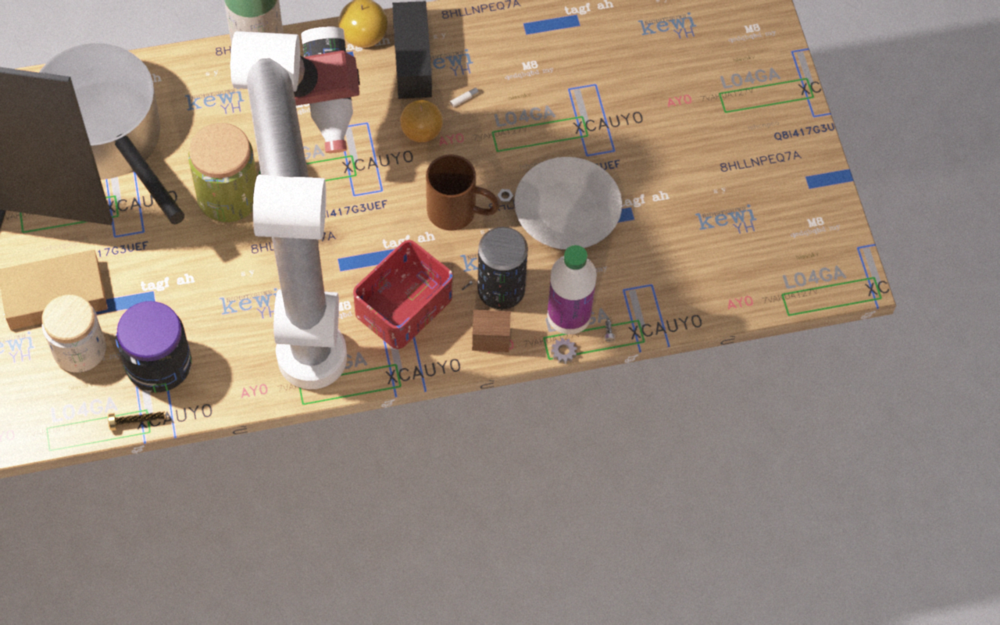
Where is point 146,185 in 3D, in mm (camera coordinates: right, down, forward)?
(-478, -171, 2763)

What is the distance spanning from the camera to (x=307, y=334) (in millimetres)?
2631

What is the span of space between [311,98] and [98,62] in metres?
0.403

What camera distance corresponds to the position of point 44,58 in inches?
148.09

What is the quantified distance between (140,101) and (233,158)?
0.875 feet

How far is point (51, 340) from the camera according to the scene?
2681 mm

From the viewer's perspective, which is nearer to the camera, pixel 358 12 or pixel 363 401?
pixel 363 401

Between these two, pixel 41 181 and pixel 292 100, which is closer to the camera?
pixel 292 100

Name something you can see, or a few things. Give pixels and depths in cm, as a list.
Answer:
- bolt (133, 419): 270.5 cm
- box (49, 284): 277.1 cm

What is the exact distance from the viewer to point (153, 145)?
9.535ft

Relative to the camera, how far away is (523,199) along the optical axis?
2.873 metres

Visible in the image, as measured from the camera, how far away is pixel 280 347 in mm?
2736

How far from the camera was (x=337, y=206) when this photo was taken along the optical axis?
9.442 ft

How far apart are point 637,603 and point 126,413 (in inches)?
38.55

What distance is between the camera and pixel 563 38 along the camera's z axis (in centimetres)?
301.8

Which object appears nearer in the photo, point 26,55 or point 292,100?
point 292,100

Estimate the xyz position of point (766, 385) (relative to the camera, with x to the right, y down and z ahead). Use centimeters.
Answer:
(45.3, 12.4, 348.4)

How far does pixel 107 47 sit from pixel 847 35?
153.2 cm
